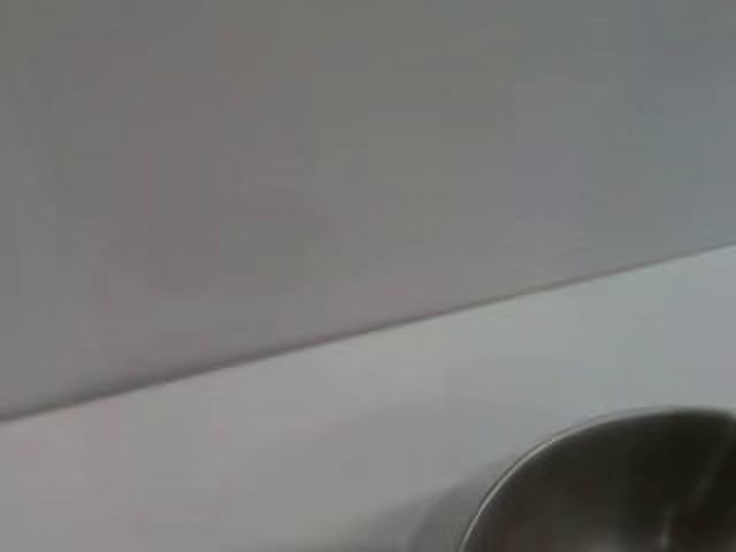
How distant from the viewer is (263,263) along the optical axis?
1.275ft

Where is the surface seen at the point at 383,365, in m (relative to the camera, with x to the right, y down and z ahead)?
(0.014, 0.053, 0.432)

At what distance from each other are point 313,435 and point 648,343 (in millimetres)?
211

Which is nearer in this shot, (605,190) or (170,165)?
(170,165)

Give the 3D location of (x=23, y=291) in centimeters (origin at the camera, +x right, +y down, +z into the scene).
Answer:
(-16.9, 0.6, 35.4)

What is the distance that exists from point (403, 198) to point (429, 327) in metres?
0.108

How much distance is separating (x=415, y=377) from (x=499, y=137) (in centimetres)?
15.1

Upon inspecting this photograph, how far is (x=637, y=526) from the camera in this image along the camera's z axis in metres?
0.340

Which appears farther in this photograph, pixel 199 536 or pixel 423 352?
pixel 423 352

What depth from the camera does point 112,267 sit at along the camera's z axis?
1.181 feet

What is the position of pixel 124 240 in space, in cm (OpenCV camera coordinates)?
(-11.6, -1.9, 34.8)

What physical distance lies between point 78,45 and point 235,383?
8.59 inches

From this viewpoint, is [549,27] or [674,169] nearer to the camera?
[549,27]

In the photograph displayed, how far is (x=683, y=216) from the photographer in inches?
17.88

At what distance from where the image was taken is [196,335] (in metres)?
0.417

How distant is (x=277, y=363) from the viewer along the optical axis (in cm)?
43.7

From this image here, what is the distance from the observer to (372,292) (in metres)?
0.432

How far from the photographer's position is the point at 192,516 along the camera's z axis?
1.177ft

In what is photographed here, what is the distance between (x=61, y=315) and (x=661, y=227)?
1.202 ft

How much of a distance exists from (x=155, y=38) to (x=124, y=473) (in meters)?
0.228

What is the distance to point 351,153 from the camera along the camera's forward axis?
34.6 centimetres
